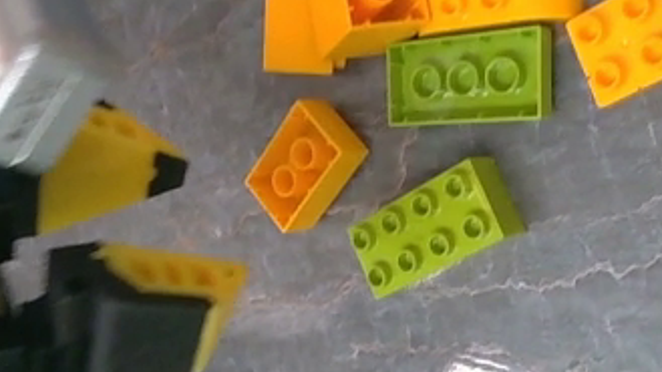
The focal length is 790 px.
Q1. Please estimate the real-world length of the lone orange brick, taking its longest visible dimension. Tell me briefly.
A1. 5.3 centimeters or so.

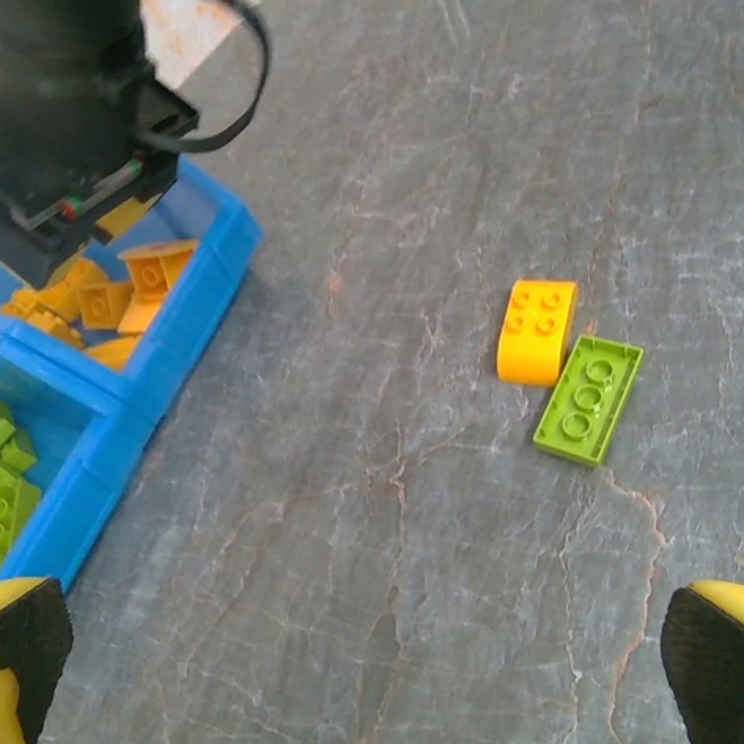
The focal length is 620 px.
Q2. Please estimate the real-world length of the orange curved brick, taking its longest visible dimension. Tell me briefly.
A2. 5.9 centimeters or so.

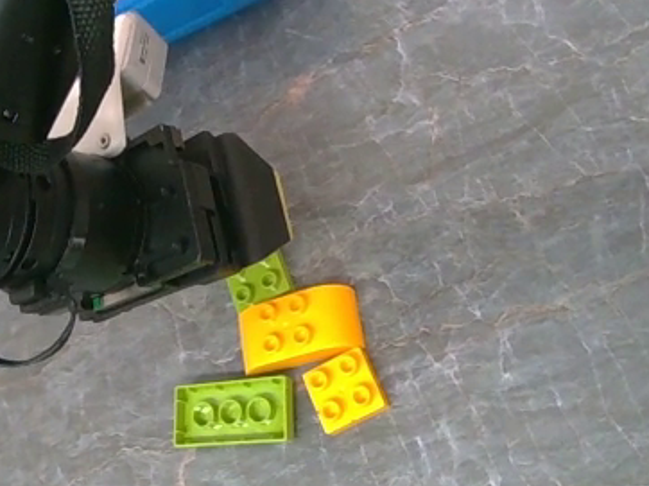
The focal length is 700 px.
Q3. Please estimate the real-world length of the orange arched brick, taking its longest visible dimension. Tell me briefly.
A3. 6.0 centimeters or so.

